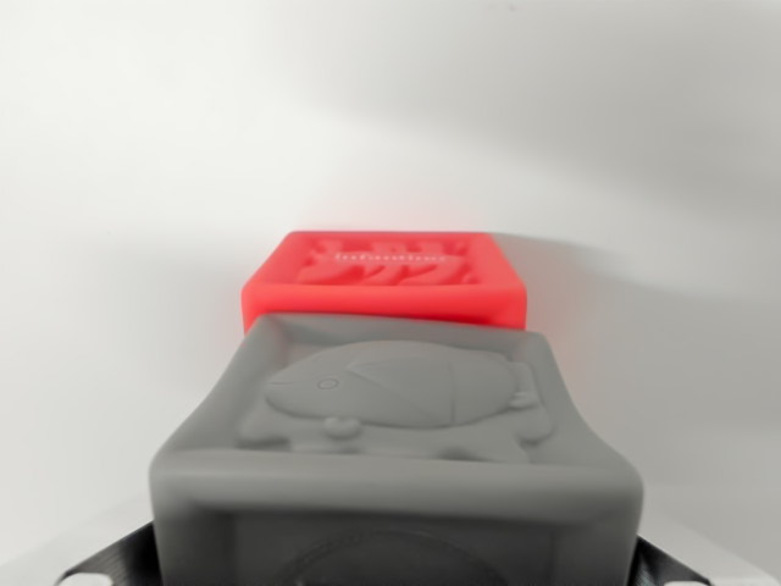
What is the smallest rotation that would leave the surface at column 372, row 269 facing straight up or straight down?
~88°.
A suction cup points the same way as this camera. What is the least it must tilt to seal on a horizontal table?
~16°.
